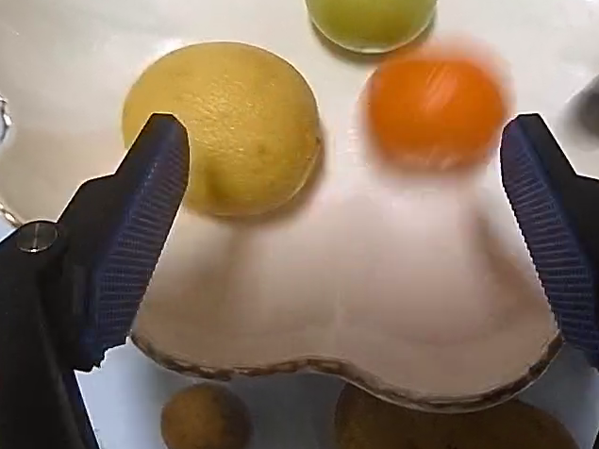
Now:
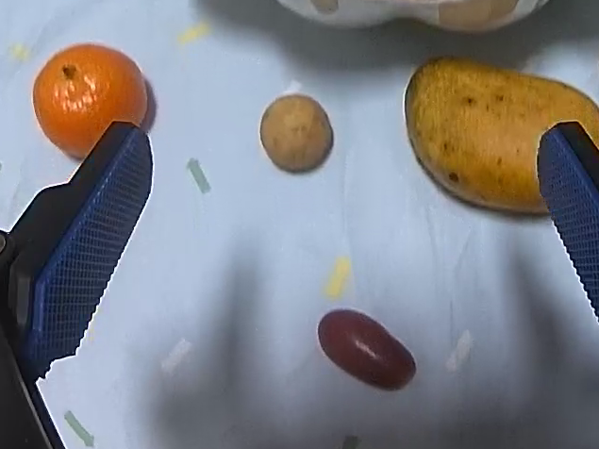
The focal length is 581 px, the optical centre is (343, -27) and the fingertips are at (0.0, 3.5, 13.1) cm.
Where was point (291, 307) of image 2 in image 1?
out of view
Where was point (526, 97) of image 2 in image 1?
out of view
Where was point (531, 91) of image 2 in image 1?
[492, 444]
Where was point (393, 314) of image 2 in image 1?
out of view
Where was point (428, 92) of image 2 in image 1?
[363, 428]
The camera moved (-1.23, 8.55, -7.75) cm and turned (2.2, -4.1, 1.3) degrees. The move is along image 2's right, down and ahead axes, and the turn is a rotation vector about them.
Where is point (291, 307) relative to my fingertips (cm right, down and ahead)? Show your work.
Match in image 1: out of view, so can't triangulate
Depth ~ 17.0 cm
Right of the camera ~ -1.7 cm
Down from the camera ~ 11.1 cm
Offset = (right, down, depth) - fingertips = (-1.7, 11.1, 17.0) - (0.0, 3.5, 13.1) = (-1.7, 7.6, 3.9) cm
Between the fingers? no
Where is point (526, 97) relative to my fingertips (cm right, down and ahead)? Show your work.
Match in image 1: out of view, so can't triangulate
Depth ~ 17.8 cm
Right of the camera ~ 5.9 cm
Down from the camera ~ 4.0 cm
Offset = (right, down, depth) - fingertips = (5.9, 4.0, 17.8) - (0.0, 3.5, 13.1) = (5.9, 0.5, 4.7) cm
Between the fingers? no
